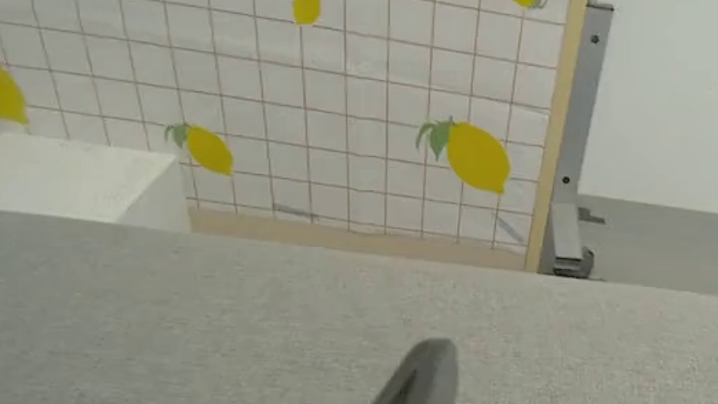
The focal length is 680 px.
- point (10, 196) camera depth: 89 centimeters.
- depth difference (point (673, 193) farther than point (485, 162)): 15 centimeters.
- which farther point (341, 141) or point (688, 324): Point (341, 141).
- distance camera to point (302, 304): 37 centimeters.
